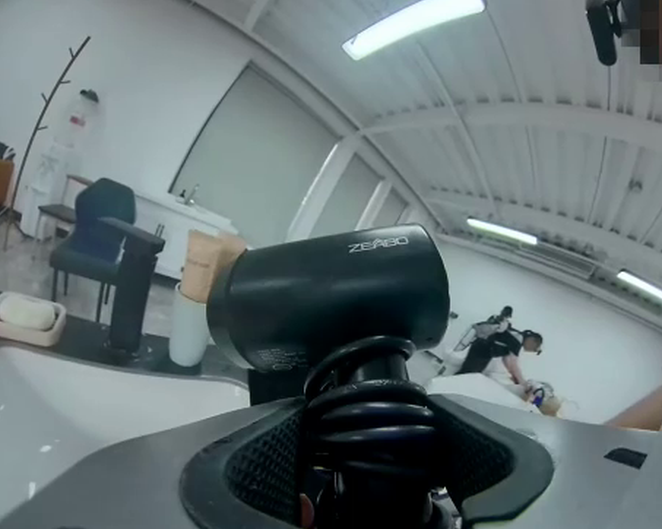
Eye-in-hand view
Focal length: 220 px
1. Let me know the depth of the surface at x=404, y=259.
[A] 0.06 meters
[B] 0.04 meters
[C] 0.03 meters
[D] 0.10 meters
D
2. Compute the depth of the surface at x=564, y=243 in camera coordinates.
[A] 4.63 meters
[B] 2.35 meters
B
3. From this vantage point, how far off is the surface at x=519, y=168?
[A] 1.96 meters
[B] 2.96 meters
A
